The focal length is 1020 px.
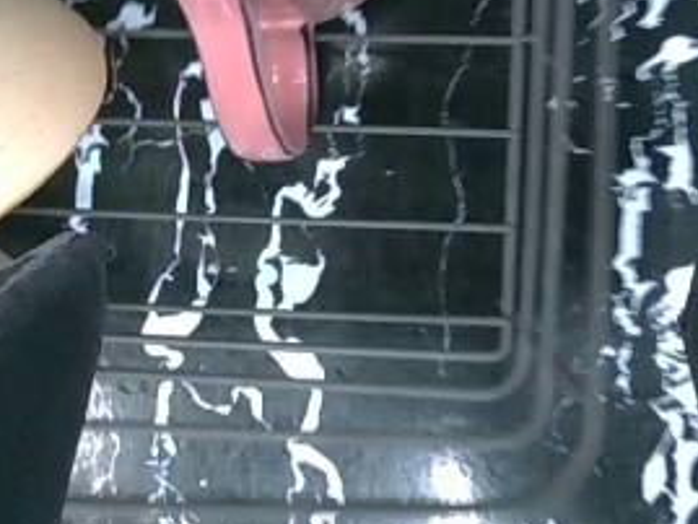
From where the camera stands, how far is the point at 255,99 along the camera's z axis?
266mm

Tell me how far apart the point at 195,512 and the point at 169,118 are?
5.40 inches

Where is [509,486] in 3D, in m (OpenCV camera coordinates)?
(0.055, 0.076, 0.355)

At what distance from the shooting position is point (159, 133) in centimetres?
35.8

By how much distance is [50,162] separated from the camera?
250mm

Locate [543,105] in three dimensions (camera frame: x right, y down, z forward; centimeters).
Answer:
(6.7, -5.4, 34.3)

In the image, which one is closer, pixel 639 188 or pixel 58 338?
pixel 58 338

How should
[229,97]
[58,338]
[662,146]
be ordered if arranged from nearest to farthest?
1. [58,338]
2. [229,97]
3. [662,146]

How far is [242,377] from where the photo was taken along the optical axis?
361 mm

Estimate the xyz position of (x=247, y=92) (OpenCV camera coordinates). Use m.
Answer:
(-0.026, -0.044, 0.263)

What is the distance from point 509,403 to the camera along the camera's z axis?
353mm

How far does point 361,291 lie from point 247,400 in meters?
0.055

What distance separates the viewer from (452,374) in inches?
13.95

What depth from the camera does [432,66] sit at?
346 millimetres

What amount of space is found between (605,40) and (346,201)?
0.105 m

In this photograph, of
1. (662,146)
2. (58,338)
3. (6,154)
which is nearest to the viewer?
(58,338)

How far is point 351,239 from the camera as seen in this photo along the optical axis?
1.161 feet

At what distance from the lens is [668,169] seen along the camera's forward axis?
13.42 inches

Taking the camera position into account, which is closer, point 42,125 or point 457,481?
point 42,125

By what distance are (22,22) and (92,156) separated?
0.093 meters

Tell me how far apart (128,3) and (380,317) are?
0.463 feet

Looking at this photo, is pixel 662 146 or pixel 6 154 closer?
pixel 6 154

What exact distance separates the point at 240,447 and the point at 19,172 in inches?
6.01
